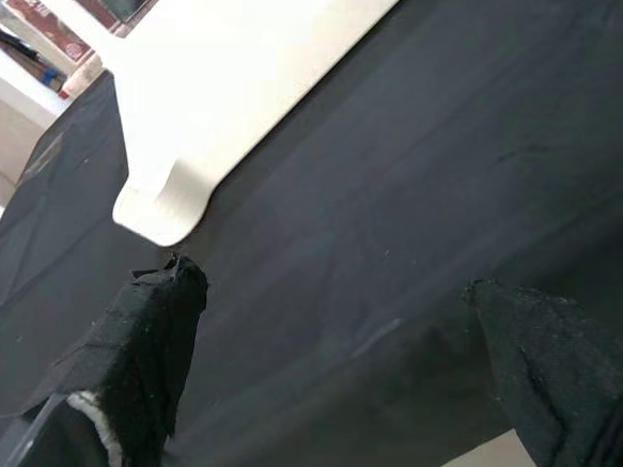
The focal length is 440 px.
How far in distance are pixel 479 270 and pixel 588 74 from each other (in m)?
0.09

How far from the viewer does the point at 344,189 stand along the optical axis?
0.21m

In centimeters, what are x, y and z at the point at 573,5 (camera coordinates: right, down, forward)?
(11.5, -10.0, 18.8)

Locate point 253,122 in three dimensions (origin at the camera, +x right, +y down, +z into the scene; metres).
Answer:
(-0.037, -0.071, 0.277)

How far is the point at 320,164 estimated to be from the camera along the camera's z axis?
23.6 centimetres

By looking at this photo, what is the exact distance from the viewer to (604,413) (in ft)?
0.20

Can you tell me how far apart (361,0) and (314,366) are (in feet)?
0.72

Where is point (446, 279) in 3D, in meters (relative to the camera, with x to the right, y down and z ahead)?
(0.049, 0.017, 0.159)

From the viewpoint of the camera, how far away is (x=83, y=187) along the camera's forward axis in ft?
1.50

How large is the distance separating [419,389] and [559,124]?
0.375 feet

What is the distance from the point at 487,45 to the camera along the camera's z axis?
0.21 m

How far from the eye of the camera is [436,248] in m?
0.17

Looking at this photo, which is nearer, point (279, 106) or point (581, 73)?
point (581, 73)

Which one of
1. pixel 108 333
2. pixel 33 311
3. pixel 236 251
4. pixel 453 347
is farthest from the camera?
pixel 33 311

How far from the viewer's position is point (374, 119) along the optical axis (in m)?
0.23

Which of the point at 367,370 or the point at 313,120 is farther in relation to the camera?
the point at 313,120

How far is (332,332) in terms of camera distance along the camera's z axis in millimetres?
178

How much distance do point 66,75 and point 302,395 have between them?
3.097 feet

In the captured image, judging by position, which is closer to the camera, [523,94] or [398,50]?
[523,94]

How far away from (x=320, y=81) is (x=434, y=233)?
0.15m

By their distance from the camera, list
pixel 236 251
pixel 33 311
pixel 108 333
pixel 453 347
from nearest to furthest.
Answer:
pixel 108 333 → pixel 453 347 → pixel 236 251 → pixel 33 311

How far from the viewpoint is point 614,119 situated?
15.2 centimetres

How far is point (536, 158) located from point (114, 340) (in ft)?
0.51
